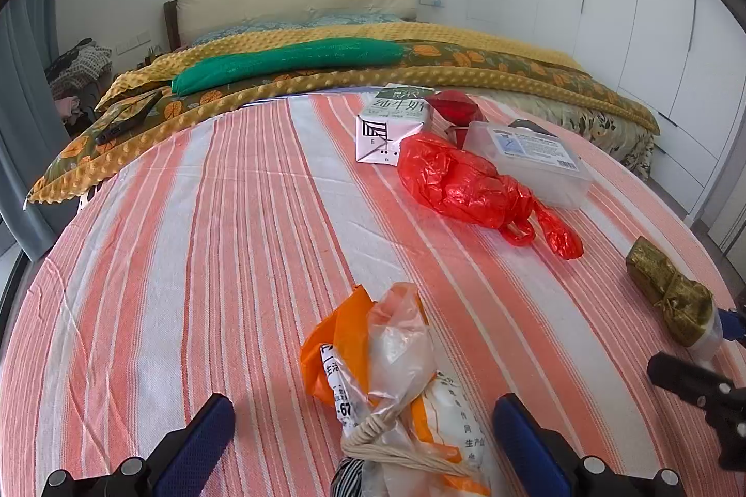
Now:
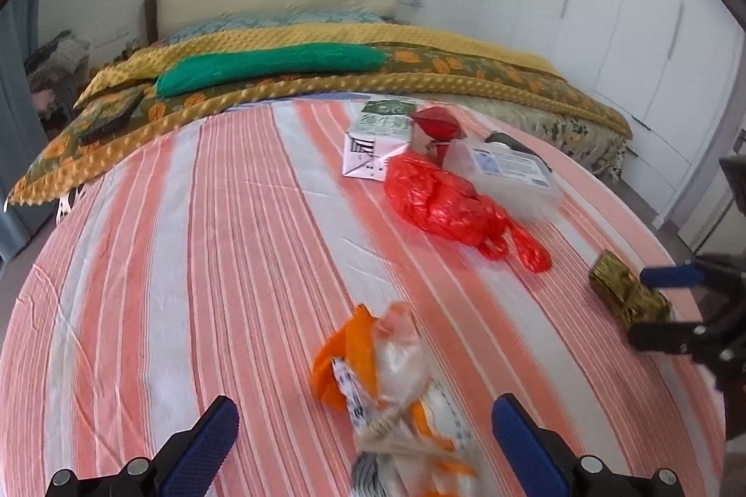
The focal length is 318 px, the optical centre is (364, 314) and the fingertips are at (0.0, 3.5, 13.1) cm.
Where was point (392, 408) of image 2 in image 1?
[385, 406]
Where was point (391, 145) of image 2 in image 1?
[405, 126]
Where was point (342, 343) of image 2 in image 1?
[332, 329]
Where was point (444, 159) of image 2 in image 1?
[463, 144]
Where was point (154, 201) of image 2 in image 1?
[163, 193]
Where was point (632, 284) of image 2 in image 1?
[671, 272]
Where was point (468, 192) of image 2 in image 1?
[488, 171]
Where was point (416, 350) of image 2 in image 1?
[418, 337]
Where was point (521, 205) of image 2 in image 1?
[546, 189]
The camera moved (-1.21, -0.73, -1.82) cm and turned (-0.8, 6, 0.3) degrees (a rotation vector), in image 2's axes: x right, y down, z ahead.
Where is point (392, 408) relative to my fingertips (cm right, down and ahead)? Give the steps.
Same point in image 1: (385, 406)
Lens distortion: small
With the camera's turn undone = (385, 406) rotated by (0.8, -6, -0.3) degrees = (352, 401)
Parallax in x = 352 − 392 = -40 px
Pixels from centre = 352 − 364 = -12 px
Depth = (focal length × move right − pixels from centre × move ahead) ÷ parallax = (318 × (-1.21) − (-12) × (-1.82)) ÷ (-40) = (-384.78 − 21.84) ÷ (-40) = -406.62 ÷ (-40) = 10.2 cm
Right of the camera = (x − centre x) × depth ÷ focal length = (392 − 364) × 10.2 ÷ 318 = 0.9 cm
Down from the camera = (y − centre y) × depth ÷ focal length = (408 − 314) × 10.2 ÷ 318 = 3.0 cm
Offset = (right, down, depth) − fingertips = (0.9, 3.0, 10.2) − (0.0, 3.5, 13.1) = (0.9, -0.5, -2.9) cm
Would the fingertips close on that exact spot? maybe
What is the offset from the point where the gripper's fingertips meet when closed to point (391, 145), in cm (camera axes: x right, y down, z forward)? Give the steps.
Same point in image 1: (405, 126)
Lens distortion: too large to triangulate
Depth ≈ 20.1 cm
Right of the camera ≈ 1.9 cm
Down from the camera ≈ -11.9 cm
Offset = (right, down, depth) − fingertips = (1.9, -11.9, 20.1) − (0.0, 3.5, 13.1) = (1.9, -15.4, 7.0) cm
Would the fingertips close on that exact spot? no
